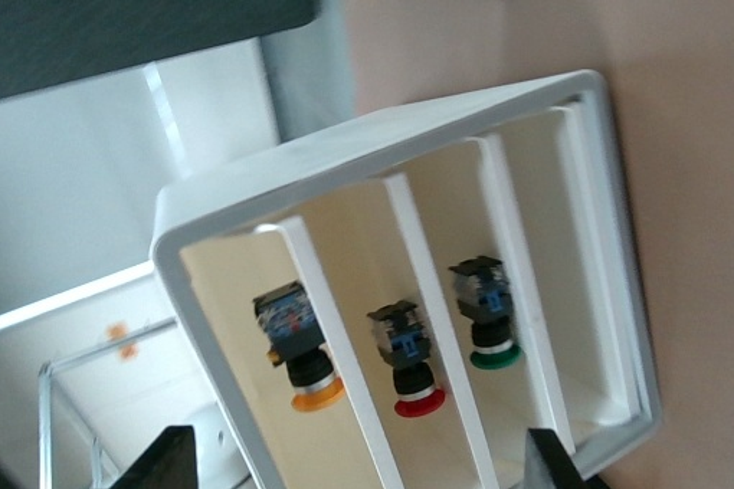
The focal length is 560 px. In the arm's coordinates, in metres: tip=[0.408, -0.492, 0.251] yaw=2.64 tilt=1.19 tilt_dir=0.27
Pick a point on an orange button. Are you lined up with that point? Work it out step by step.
Orange button: at (300, 354)
Where the gripper would land if lowered vertically: right of the image
Error right in the image: about -0.133 m
Error up in the image: about -0.131 m
Image right, in the arm's axes = (cos(yaw), sin(yaw)) = (cos(2.64), sin(2.64)) = (-0.877, 0.481)
Image up, in the arm's axes = (-sin(yaw), cos(yaw)) = (-0.481, -0.877)
Move = error right * image right + error up * image up = -0.133 * (-0.877, 0.481) + (-0.131) * (-0.481, -0.877) = (0.180, 0.051) m
Goal = tip + move = (0.408, -0.492) + (0.180, 0.051) = (0.588, -0.441) m
Length of the move = sqrt(0.180^2 + 0.051^2) = 0.187 m
Lined up (within 0.02 m)? 0.187 >= 0.02, so no
